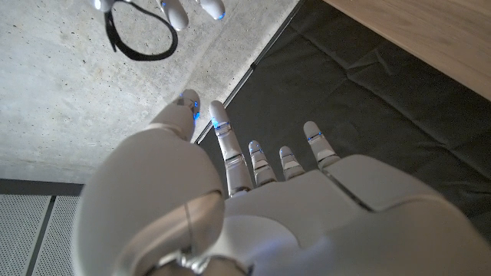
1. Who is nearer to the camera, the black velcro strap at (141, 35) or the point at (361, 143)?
the point at (361, 143)
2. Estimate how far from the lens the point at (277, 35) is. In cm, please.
roughly 76.4 cm
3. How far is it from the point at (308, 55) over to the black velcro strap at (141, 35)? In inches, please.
roughly 24.6 in
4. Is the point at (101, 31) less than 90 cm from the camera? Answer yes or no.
yes
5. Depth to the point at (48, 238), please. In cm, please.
roughly 86.5 cm
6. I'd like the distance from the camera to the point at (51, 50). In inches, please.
roughly 23.4 in
